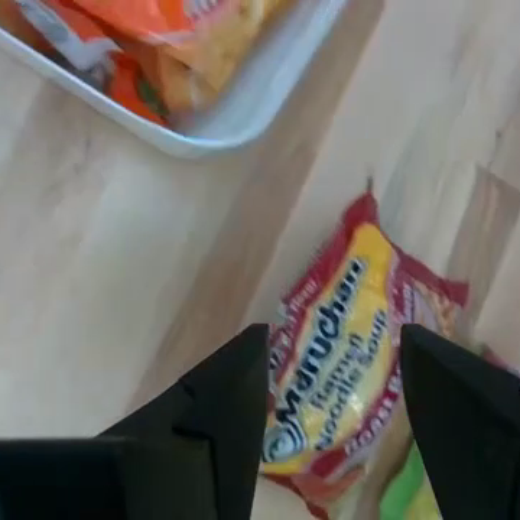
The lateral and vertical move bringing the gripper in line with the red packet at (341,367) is eleven millimetres right and fifty-five millimetres down.
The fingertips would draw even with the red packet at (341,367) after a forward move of seventy-eight millimetres.
